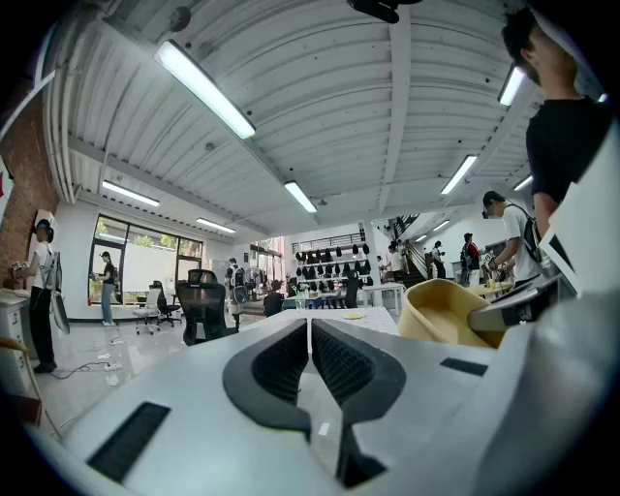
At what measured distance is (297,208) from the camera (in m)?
3.900

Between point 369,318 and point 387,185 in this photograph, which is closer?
point 369,318

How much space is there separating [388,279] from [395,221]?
2.260m

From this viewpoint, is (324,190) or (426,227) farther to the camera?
(426,227)

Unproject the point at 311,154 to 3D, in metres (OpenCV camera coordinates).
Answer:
(0.019, -1.499, 2.107)

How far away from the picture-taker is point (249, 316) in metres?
4.240

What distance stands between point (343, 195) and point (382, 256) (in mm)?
3421

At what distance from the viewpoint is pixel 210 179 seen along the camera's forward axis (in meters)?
2.315

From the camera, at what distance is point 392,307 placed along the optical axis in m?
3.727

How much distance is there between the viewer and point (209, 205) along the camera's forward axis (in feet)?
10.064

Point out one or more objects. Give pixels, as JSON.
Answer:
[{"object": "container", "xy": [445, 313]}]

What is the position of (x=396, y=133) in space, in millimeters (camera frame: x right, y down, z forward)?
(1174, -1566, 1515)

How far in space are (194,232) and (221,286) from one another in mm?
4325

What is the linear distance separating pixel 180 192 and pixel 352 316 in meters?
3.655

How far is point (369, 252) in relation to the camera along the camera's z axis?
3.765 m

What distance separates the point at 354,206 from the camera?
4005 mm

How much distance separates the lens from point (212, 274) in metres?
1.270
